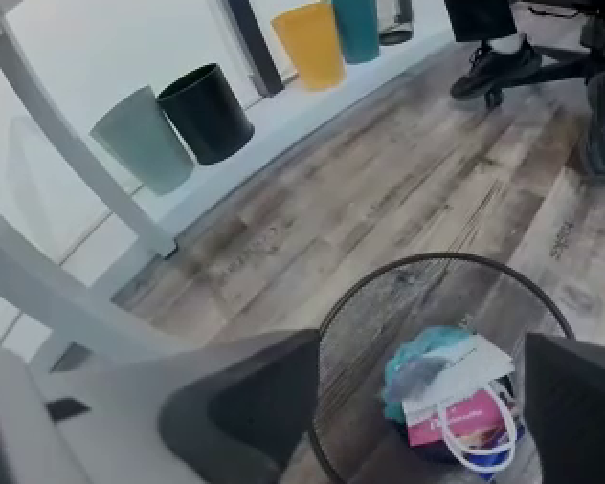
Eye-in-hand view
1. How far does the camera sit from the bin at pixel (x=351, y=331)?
0.532m
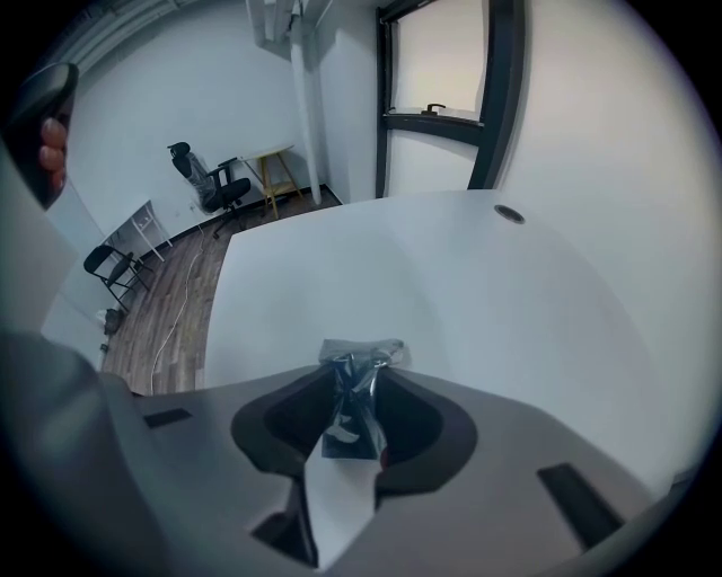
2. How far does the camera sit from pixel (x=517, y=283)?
0.153m
